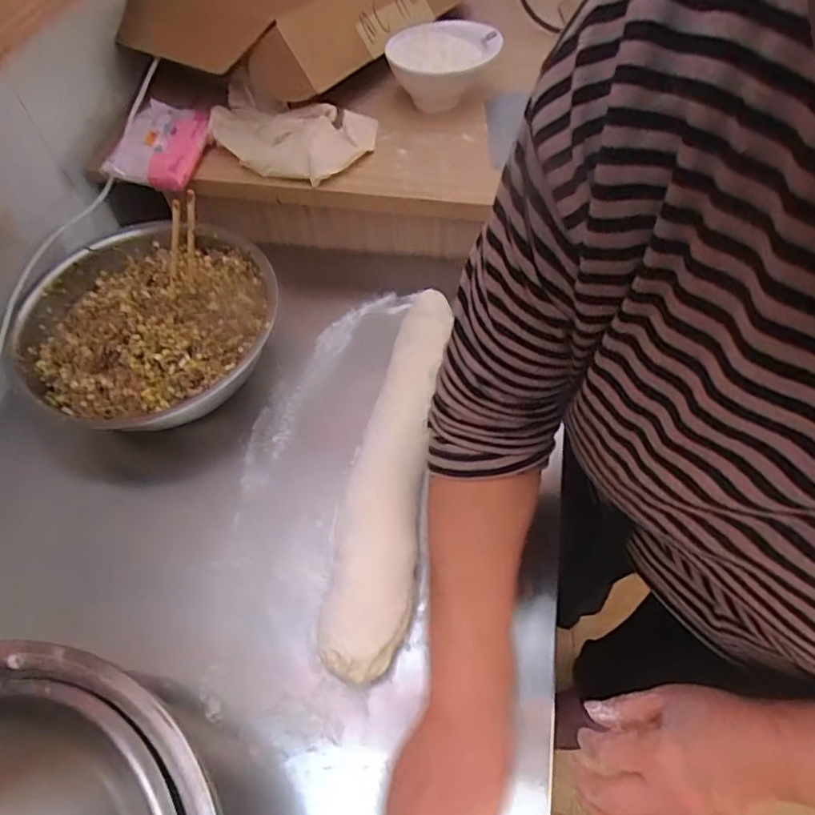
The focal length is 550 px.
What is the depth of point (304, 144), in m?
0.640
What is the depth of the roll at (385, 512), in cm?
52.7
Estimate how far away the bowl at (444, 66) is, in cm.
71.0
